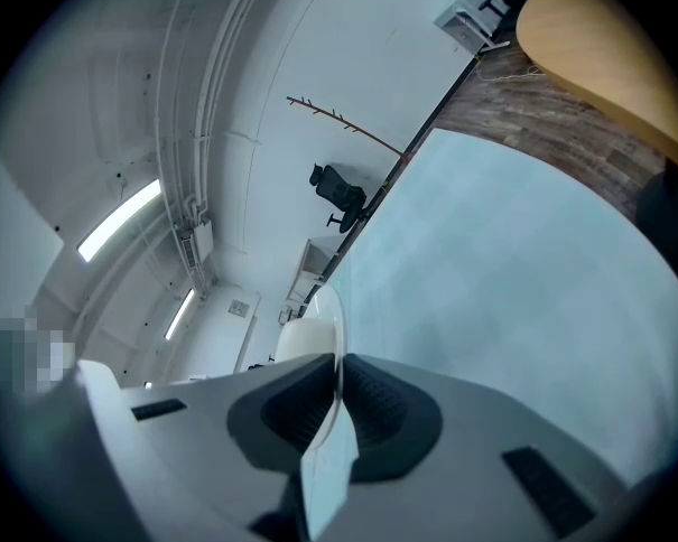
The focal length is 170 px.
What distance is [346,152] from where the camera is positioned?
2.029 m

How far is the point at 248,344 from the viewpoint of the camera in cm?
379.5

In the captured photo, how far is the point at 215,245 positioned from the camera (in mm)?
3458

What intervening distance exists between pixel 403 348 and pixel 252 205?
10.525 ft

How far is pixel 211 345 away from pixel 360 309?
15.258 ft

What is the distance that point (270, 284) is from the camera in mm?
4267

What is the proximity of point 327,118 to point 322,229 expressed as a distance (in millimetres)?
1707

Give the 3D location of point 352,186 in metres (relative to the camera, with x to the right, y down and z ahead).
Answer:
(0.164, -1.034, 1.953)

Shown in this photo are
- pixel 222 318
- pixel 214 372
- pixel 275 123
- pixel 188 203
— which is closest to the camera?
pixel 275 123

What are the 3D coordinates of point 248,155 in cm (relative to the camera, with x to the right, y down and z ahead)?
(-135.3, -172.7, 207.4)

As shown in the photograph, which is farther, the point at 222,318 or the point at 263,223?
the point at 222,318

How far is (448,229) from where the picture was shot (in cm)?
18.2

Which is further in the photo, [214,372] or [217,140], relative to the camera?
[214,372]

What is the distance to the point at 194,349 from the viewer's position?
10.157 ft

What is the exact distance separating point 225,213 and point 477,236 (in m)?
3.687

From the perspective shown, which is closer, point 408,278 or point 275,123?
point 408,278

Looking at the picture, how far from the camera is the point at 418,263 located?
21.5cm

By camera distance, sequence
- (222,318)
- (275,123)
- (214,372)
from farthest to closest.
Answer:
(222,318)
(214,372)
(275,123)

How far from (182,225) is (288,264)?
2.210m

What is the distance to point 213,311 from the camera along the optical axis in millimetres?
3792

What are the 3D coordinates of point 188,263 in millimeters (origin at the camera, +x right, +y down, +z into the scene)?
(-2952, -138, 2721)

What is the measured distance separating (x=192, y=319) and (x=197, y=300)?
1.690 ft

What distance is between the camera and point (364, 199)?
1981 mm
